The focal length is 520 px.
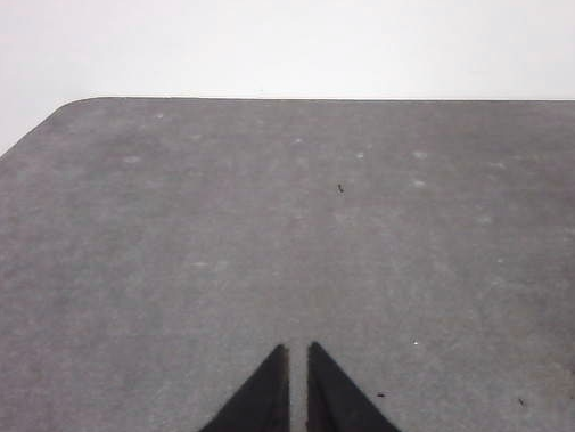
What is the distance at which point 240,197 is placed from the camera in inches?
18.34

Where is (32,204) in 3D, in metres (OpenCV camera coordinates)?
(-0.219, -0.010, 0.452)

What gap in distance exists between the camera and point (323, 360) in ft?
0.362

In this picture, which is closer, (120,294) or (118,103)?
(120,294)

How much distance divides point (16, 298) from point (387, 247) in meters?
0.260

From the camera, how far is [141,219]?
0.431m

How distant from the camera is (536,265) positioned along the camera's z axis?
14.77 inches

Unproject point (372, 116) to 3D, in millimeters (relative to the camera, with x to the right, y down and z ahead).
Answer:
(109, -126, 662)

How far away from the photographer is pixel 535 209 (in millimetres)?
450

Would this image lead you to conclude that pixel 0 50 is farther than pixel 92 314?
Yes

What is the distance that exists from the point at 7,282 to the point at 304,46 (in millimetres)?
478

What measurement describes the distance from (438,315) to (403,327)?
0.027m

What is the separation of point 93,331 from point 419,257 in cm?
23.0

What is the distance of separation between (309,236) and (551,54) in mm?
505

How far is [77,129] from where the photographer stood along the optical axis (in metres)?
0.613

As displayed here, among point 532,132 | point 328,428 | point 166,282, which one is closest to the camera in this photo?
point 328,428

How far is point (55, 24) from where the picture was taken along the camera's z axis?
668 mm

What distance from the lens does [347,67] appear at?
2.307ft

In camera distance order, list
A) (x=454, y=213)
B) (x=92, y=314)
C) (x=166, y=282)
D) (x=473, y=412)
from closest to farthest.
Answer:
1. (x=473, y=412)
2. (x=92, y=314)
3. (x=166, y=282)
4. (x=454, y=213)

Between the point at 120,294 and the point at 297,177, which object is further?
the point at 297,177

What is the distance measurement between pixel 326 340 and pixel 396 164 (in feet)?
0.903

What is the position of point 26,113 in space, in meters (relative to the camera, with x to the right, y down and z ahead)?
(-0.355, -0.139, 0.722)

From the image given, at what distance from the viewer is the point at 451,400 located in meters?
0.266
